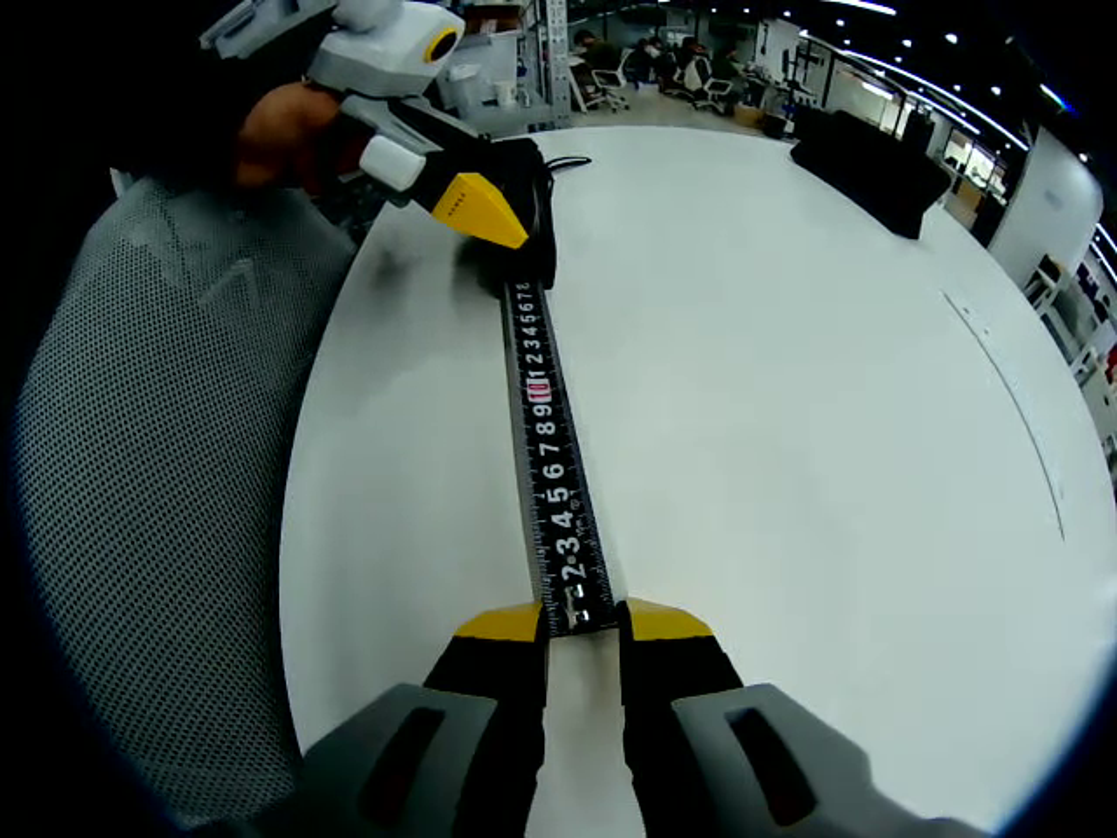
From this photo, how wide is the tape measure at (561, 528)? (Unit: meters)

Close to 0.025 m.

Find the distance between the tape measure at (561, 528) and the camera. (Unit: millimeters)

Close to 128 mm.

